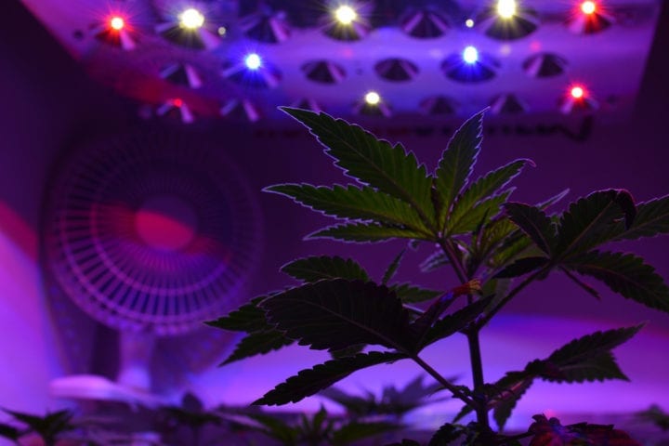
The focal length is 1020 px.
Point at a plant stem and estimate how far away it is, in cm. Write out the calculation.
Pixel: (472, 347)
Edge pixels: (447, 240), (487, 432)
Span in pixels = sqrt((487 - 447)^2 + (432 - 240)^2) = 196 px
Physical span ≈ 11.3 cm
Depth = focal length * physical span / span in pixels = 1020 * 11.3 / 196 = 58.8 cm
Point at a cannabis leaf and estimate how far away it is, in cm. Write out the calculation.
Pixel: (372, 160)
Edge pixels: (284, 107), (431, 203)
Span in pixels = sqrt((431 - 284)^2 + (203 - 107)^2) = 176 px
Physical span ≈ 9.4 cm
Depth = focal length * physical span / span in pixels = 1020 * 9.4 / 176 = 54.5 cm
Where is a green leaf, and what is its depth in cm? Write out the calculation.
Pixel: (352, 204)
Edge pixels: (267, 188), (425, 226)
Span in pixels = sqrt((425 - 267)^2 + (226 - 188)^2) = 163 px
Physical span ≈ 9.1 cm
Depth = focal length * physical span / span in pixels = 1020 * 9.1 / 163 = 56.9 cm
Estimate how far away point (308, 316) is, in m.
0.495
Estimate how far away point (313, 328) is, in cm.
50.0
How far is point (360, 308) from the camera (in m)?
0.502
